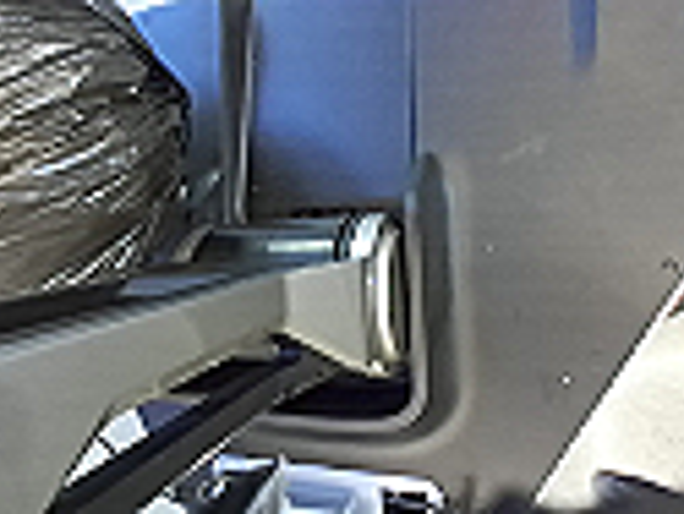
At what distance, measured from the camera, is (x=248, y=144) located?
0.49 metres

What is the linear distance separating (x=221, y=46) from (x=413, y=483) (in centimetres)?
43.0

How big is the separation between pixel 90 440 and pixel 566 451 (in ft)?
1.03

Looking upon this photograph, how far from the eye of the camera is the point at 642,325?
1.099ft

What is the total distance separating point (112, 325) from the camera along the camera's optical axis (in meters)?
0.17

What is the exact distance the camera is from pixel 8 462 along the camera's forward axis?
0.453ft

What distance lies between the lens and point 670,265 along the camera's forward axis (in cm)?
33.3

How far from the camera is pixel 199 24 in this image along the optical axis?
0.52m

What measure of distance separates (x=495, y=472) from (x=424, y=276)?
0.16 metres

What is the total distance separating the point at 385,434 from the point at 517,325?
5.19 inches

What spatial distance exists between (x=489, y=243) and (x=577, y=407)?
0.439 feet

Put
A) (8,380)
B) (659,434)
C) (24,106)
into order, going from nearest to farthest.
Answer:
1. (8,380)
2. (24,106)
3. (659,434)

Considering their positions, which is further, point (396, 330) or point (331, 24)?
point (331, 24)

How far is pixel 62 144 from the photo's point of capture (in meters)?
0.28

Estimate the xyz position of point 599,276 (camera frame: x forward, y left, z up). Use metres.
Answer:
(0.348, -0.186, -0.014)

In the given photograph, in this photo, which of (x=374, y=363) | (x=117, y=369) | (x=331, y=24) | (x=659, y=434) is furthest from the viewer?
(x=659, y=434)

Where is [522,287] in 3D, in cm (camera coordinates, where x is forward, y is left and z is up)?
(36.4, -13.6, -2.3)

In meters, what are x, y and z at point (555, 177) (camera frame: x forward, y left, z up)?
(0.361, -0.160, 0.059)

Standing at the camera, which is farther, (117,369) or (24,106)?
(24,106)

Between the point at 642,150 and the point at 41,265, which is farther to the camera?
the point at 642,150

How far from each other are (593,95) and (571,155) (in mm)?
46

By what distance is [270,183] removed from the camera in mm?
475

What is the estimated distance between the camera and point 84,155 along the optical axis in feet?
0.94
